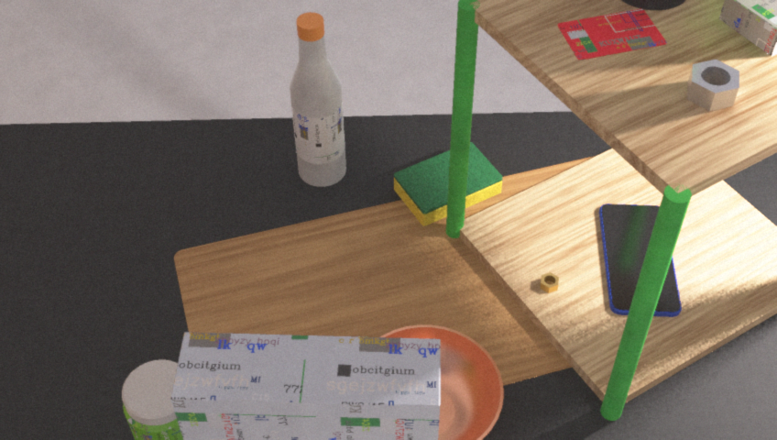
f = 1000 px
Query: the depth at the bottle at (x=317, y=107)?
(A) 113.9 centimetres
(B) 239.8 centimetres
(C) 54.1 centimetres
(D) 25.7 centimetres
Result: (A) 113.9 centimetres
Query: Find the distance between the nut at (x=552, y=279) and the camera.
(A) 27.5 centimetres
(B) 111.4 centimetres
(C) 55.4 centimetres
Result: (B) 111.4 centimetres
Query: how far away is pixel (x=347, y=91) from the phone at (x=629, y=256)
(A) 71.7 centimetres
(B) 141.1 centimetres
Result: (B) 141.1 centimetres
Query: Give the depth of the phone at (x=629, y=256) relative to the camera.
(A) 12.7 centimetres
(B) 26.4 centimetres
(C) 54.6 centimetres
(D) 113.0 centimetres
Result: (D) 113.0 centimetres
Query: Pixel (x=317, y=151) vs pixel (x=468, y=402): is the first one nearer the camera?
(A) Yes
(B) No
Result: (B) No
Query: Depth ordering question: pixel (x=347, y=91) in front of the sponge at (x=432, y=184) relative to the camera?
(A) No
(B) Yes
Result: (A) No
